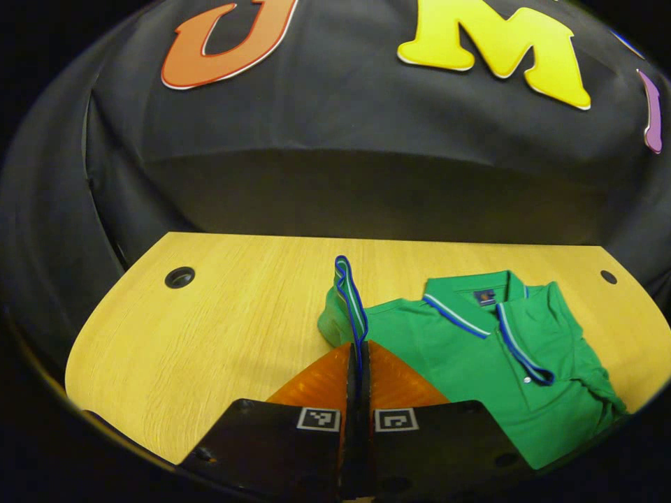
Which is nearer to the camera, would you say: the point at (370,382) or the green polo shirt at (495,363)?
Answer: The point at (370,382) is nearer the lens.
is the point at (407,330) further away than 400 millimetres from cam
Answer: no
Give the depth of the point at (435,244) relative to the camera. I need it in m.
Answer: Looks like 0.390 metres.
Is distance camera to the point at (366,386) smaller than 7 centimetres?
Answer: no
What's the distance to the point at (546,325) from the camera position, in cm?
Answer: Close to 19.6 centimetres.
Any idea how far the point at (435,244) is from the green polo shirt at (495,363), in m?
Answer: Somewhere around 0.267 metres.
